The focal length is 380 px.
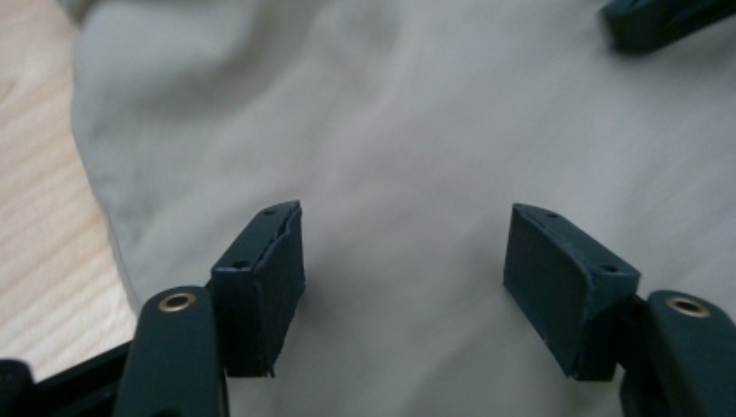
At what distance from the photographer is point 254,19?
149 mm

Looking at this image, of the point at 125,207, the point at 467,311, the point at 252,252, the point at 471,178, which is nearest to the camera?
the point at 252,252

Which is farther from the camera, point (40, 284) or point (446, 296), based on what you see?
point (40, 284)

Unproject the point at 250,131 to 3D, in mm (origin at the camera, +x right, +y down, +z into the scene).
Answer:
(-45, -30, 143)

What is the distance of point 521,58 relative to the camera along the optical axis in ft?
0.494

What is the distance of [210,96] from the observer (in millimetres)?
145

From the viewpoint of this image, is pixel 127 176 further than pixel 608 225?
Yes

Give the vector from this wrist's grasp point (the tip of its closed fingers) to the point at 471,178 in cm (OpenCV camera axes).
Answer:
(2.2, -1.7, 0.2)

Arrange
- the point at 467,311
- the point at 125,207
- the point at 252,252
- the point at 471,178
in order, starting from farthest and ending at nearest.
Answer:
the point at 125,207 > the point at 471,178 > the point at 467,311 > the point at 252,252

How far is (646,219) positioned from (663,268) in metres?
0.014

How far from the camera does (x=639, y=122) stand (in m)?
0.134

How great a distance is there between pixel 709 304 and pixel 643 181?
0.203 ft

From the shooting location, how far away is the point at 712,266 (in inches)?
3.72

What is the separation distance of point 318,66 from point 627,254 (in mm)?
124

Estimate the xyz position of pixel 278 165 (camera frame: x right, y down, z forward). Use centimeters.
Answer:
(-3.3, -1.6, 13.7)

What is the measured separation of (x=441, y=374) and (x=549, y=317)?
28 mm

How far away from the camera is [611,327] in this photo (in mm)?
67

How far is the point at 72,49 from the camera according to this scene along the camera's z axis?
181 millimetres

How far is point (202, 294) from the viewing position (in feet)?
0.217

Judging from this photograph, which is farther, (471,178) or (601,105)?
(601,105)

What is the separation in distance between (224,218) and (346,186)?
0.142ft

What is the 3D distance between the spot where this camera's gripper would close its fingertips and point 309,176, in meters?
0.042

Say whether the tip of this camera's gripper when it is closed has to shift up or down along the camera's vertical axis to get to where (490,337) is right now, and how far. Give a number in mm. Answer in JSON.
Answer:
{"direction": "down", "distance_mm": 24}

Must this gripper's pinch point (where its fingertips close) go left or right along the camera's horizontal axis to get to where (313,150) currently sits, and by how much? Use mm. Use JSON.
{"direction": "left", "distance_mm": 30}

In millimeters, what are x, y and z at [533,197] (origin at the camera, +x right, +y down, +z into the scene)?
(48, -3, 109)

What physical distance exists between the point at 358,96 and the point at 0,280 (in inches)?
5.51

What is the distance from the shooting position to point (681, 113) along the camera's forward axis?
5.24 inches
